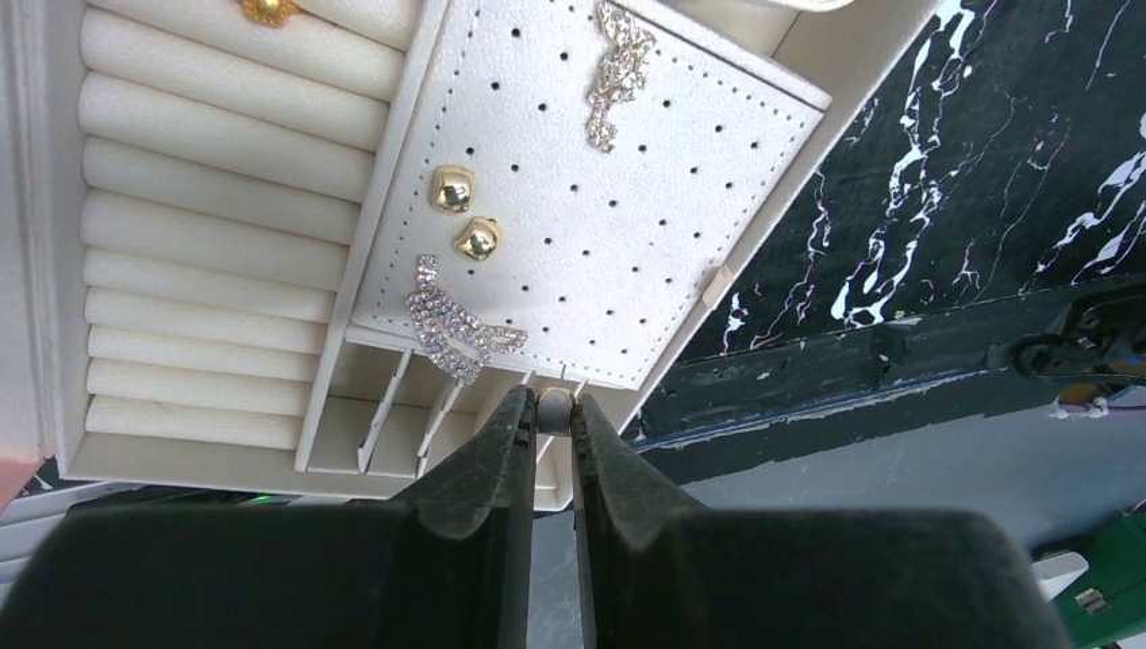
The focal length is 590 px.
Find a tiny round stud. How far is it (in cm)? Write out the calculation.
Position in the image: (554, 406)
Edge pixels: (553, 434), (557, 388)
Size in pixels = sqrt((557 - 553)**2 + (434 - 388)**2) = 46 px
True size ~ 1.0 cm
Distance = focal length * true size / size in pixels = 590 * 1.0 / 46 = 12.8 cm
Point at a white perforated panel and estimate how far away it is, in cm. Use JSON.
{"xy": [661, 215], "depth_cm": 16.1}
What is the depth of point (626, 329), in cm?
18.4
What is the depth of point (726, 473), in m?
0.416
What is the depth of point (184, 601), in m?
0.030
